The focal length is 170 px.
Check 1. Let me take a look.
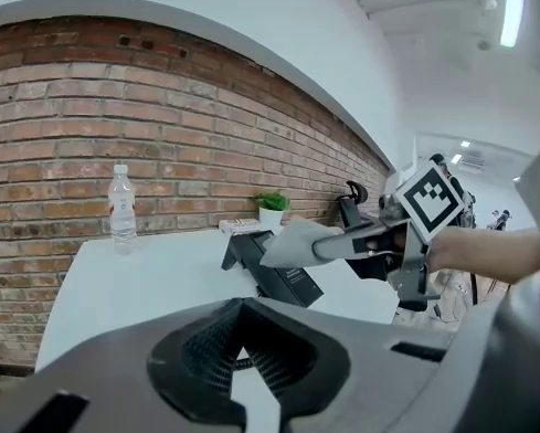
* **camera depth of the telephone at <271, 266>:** 28 centimeters
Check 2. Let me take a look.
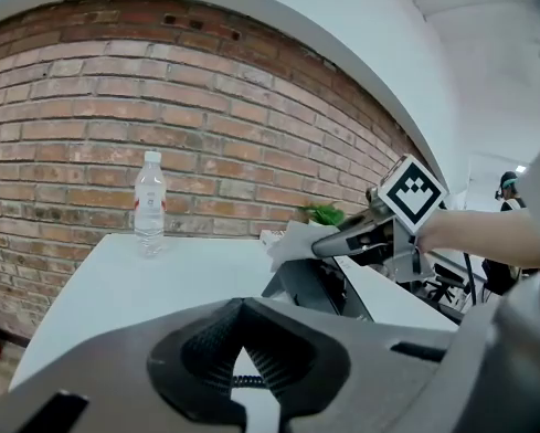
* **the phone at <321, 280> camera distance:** 25 centimeters
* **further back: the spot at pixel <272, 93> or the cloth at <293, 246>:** the spot at pixel <272, 93>
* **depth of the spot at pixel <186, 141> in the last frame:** 38 centimeters
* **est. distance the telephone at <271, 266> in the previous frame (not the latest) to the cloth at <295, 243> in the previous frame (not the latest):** 6 centimeters
